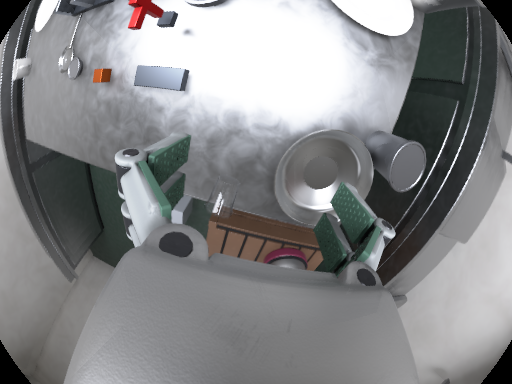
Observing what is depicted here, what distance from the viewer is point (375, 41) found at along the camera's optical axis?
23.9 centimetres

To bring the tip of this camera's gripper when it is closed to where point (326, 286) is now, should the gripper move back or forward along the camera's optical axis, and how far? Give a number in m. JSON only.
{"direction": "back", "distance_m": 0.091}

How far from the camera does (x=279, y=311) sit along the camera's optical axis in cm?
2.9

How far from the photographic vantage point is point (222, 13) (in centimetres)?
23.6

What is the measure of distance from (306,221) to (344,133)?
229mm

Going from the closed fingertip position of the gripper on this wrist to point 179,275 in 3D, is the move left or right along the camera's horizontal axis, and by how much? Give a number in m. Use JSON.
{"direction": "left", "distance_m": 0.018}

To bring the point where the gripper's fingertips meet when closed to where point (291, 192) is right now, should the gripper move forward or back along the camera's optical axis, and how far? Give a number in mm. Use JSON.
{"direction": "forward", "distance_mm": 302}

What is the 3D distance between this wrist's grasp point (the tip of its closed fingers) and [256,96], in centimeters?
28.7

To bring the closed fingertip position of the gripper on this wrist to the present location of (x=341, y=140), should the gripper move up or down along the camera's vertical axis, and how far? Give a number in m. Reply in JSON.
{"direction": "up", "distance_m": 0.112}

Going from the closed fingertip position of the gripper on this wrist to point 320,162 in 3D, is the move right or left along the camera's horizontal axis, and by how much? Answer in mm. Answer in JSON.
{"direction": "right", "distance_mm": 150}

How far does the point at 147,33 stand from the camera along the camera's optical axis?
244mm

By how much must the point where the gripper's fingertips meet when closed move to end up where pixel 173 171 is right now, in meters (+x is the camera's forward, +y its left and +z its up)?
(-0.030, 0.053, 0.010)

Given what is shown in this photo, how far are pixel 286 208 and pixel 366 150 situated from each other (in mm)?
228

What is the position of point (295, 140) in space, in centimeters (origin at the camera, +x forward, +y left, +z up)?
(38.4, -8.9, 11.6)

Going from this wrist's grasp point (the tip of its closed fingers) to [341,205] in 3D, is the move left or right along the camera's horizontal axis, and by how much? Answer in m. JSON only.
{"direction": "right", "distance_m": 0.058}

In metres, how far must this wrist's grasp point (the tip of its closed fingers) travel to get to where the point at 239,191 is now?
0.33

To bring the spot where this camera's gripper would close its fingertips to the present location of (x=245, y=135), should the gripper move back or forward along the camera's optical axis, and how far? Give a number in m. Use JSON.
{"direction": "forward", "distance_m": 0.253}

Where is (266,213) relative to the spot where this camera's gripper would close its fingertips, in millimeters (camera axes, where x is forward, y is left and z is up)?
(360, -26, -62)

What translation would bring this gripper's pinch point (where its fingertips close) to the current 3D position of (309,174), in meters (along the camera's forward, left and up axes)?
(0.288, -0.126, 0.040)

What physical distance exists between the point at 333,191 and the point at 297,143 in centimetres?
18.4
